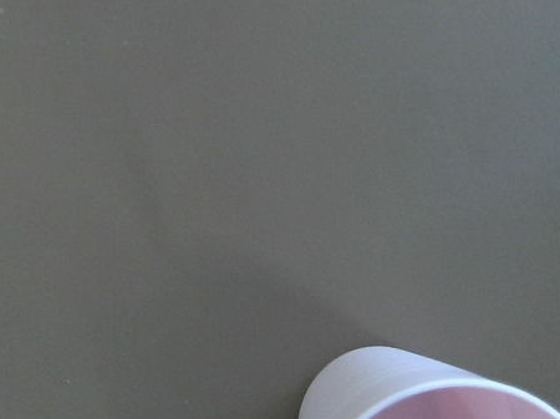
Depth of point column 9, row 11 from the viewer, in centimeters? Return JSON. -> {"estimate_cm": 21.2}
Does point column 264, row 134 fall at a range of less than 47 cm from the camera? Return JSON. -> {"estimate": true}
10 cm: is point column 214, row 123 farther than that from the camera? Return JSON. -> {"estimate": true}
Please report the distance between the lens and point column 222, row 260. Use centimeters. Return JSON. -> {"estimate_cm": 21.6}
Point column 9, row 11 is how far from point column 264, row 134, in centimeters? Return JSON. -> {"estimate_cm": 10.6}
Say the depth of point column 367, row 345. Use centimeters. Return JSON. -> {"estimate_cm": 22.0}
how far away is point column 103, row 311 from the camera in this shot
Use centimeters. Return JSON. -> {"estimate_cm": 21.3}
Give me the depth of point column 228, row 347. Use centimeters. Return JSON. -> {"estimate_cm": 21.6}
